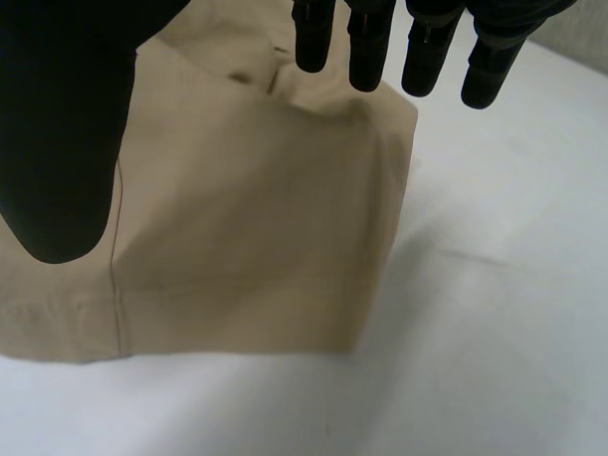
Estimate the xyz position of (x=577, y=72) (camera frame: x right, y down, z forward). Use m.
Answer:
(0.378, -0.215, 0.544)

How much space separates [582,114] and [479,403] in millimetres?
402

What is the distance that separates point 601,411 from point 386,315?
10.4cm

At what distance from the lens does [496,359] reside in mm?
198

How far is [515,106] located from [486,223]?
0.736 ft

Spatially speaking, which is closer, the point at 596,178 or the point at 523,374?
the point at 523,374

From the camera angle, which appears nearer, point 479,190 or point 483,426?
point 483,426

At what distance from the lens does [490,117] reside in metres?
0.389

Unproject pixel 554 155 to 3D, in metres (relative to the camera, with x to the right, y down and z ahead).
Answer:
(0.224, -0.065, 0.353)

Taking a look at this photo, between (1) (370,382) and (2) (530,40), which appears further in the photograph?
(2) (530,40)

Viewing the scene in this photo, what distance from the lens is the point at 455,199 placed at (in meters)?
0.282

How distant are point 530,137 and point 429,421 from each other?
0.306 meters

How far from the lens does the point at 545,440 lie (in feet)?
0.555

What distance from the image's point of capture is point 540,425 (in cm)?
17.3

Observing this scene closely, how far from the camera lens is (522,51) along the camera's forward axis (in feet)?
1.843

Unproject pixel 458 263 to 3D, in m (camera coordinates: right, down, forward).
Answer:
(0.093, 0.021, 0.239)

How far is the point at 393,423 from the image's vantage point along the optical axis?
6.74 inches

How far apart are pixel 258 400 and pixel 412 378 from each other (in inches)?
2.87

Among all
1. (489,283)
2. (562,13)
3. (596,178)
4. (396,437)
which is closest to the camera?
(396,437)

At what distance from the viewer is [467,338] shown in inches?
8.06

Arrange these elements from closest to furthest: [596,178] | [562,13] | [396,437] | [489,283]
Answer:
[396,437] < [489,283] < [596,178] < [562,13]

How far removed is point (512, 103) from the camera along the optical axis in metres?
0.426

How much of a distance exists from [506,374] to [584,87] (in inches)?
18.97
